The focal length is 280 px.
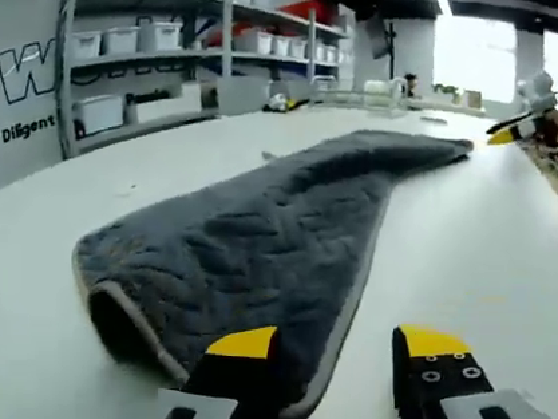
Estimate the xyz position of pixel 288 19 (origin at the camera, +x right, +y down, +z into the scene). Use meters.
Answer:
(0.005, -2.330, 2.955)

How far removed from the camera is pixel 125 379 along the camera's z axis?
0.11 m

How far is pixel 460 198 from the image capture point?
11.71 inches

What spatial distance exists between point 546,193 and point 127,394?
21.31 inches

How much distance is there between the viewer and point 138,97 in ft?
7.80

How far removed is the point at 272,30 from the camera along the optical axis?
3.50 meters

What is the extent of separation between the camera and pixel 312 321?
0.14 m

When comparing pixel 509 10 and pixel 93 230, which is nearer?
pixel 93 230

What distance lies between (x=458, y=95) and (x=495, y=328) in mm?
3968

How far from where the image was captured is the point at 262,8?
252.4 centimetres

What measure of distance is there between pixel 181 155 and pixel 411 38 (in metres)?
6.24

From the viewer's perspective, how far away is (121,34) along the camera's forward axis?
1.62 m

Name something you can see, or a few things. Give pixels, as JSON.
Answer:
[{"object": "towel", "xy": [264, 238]}]

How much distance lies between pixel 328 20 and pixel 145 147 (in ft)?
16.63

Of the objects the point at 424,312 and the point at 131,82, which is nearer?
the point at 424,312

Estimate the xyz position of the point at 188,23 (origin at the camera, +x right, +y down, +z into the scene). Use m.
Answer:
(-1.093, -1.966, 2.500)

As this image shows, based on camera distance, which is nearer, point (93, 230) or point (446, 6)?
point (93, 230)

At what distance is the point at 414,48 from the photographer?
483.3 centimetres
